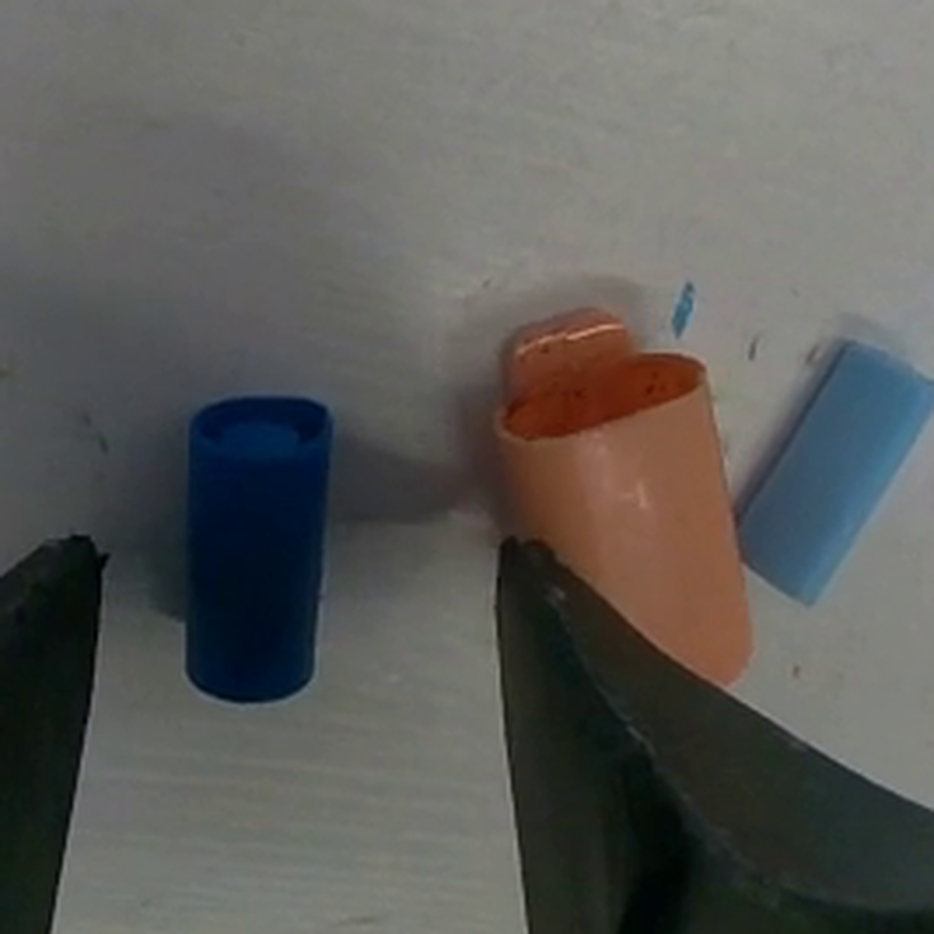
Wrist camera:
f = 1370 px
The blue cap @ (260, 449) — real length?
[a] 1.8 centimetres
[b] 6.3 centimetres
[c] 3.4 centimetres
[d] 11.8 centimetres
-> [c] 3.4 centimetres
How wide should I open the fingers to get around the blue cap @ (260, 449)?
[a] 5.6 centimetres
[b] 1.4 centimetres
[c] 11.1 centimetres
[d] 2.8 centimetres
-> [b] 1.4 centimetres
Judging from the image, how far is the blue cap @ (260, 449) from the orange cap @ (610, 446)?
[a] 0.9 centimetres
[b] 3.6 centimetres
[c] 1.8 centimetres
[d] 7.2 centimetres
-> [b] 3.6 centimetres
